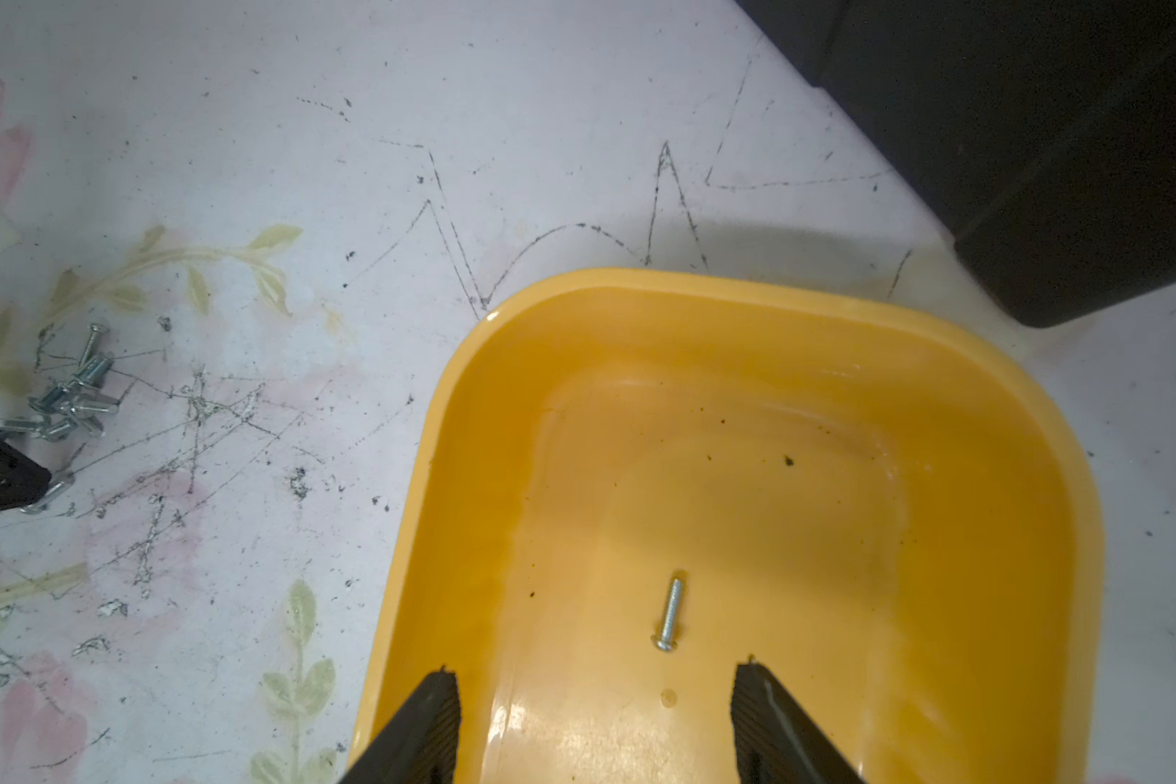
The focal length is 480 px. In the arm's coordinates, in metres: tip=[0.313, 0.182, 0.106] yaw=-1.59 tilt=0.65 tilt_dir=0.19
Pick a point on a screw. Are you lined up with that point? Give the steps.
Screw: at (662, 639)
Going straight down, the gripper lands at: (629, 608)
Offset right in the picture ≈ 0.012 m
Offset up in the picture ≈ -0.009 m
Picture right, in the arm's axes = (cos(yaw), sin(yaw)) = (cos(-1.59), sin(-1.59)) = (-0.019, -1.000)
Picture up, in the arm's axes = (-sin(yaw), cos(yaw)) = (1.000, -0.019)
Move = offset right × picture right + offset up × picture up = 0.012 × (-0.019, -1.000) + (-0.009) × (1.000, -0.019) = (-0.009, -0.012) m
Goal = tip + move = (0.313, 0.182) + (-0.009, -0.012) = (0.304, 0.170) m
Distance to move = √((-0.009)² + (-0.012)²) = 0.015 m
Lined up (within 0.02 m)? 0.015 < 0.02, so yes
